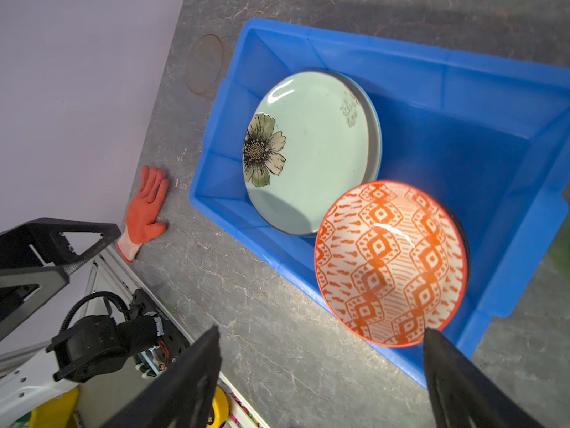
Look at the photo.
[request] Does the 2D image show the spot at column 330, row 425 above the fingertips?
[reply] No
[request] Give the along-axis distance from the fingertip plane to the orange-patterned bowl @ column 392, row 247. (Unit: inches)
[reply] Approximately 4.9 inches
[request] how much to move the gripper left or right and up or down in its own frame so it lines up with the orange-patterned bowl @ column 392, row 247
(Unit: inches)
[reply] Right 2.7 inches / down 1.9 inches
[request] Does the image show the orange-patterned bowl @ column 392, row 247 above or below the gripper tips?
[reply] Above
